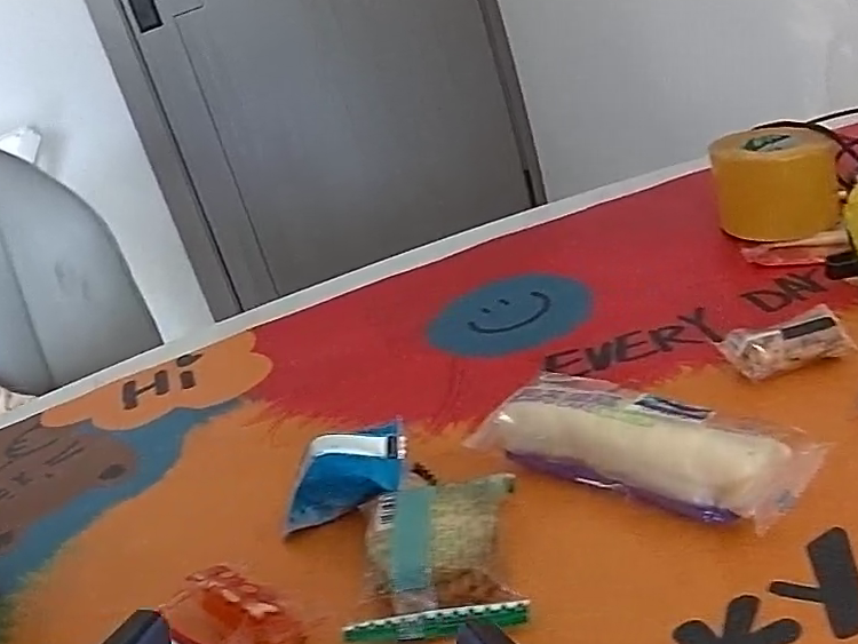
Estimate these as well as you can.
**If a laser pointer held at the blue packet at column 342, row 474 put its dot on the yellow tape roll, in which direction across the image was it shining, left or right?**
right

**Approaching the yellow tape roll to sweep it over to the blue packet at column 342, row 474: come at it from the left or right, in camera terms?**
right

